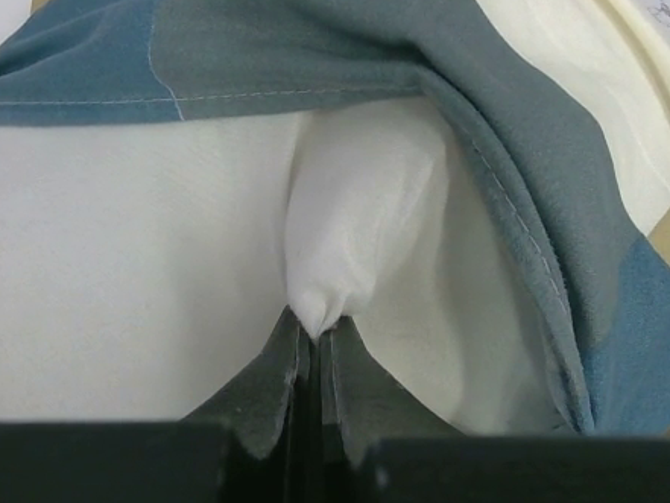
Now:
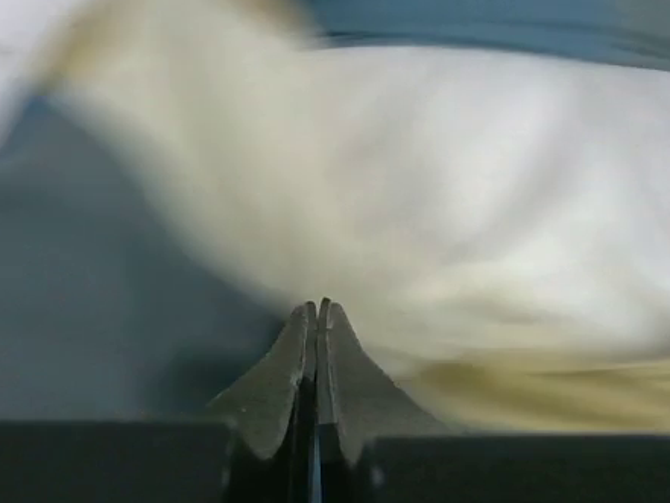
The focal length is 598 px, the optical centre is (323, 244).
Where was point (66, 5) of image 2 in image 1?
hidden
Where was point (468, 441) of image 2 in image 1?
on the gripper
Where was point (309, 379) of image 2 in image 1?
on the gripper
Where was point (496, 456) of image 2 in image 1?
on the gripper
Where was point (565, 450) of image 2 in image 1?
on the gripper
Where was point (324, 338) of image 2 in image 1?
on the gripper
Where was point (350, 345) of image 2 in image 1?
on the gripper
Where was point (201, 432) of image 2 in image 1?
on the gripper
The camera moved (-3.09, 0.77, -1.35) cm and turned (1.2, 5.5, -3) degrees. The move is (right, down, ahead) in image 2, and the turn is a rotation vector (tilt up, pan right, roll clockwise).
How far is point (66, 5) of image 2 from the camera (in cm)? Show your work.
In image 1: hidden, so can't triangulate
Estimated depth ≈ 35.8 cm
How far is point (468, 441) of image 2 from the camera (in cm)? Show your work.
In image 1: it moves with the camera, so can't triangulate
Estimated depth ≈ 3.5 cm
